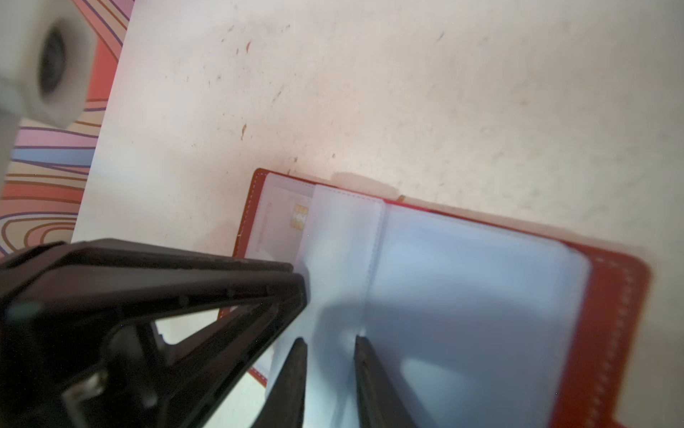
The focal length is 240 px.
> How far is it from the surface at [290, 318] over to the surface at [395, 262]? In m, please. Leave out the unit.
0.049
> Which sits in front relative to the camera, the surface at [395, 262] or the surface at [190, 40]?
surface at [395, 262]
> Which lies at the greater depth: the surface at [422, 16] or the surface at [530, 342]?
surface at [422, 16]
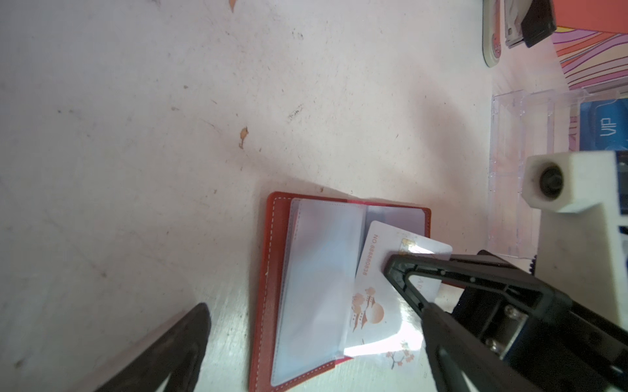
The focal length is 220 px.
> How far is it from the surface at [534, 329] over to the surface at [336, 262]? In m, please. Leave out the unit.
0.109
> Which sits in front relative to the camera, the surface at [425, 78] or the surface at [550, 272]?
surface at [550, 272]
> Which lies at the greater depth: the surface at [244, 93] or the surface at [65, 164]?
surface at [244, 93]
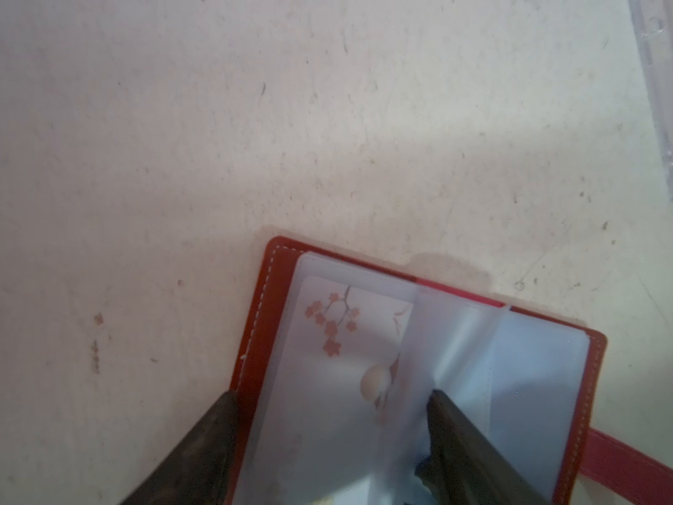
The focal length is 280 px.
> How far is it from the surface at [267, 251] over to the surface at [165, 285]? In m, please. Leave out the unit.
0.035
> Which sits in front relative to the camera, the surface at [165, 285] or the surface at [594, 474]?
surface at [165, 285]
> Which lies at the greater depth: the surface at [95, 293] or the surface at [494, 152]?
surface at [494, 152]
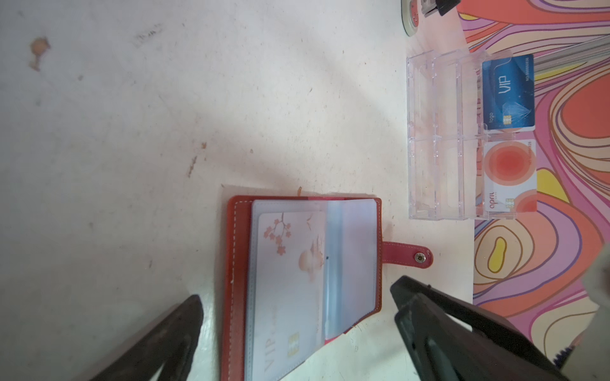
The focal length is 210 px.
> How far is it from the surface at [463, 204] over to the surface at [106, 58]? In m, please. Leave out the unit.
0.352
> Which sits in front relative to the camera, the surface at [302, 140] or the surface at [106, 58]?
surface at [106, 58]
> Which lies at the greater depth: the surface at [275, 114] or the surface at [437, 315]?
surface at [275, 114]
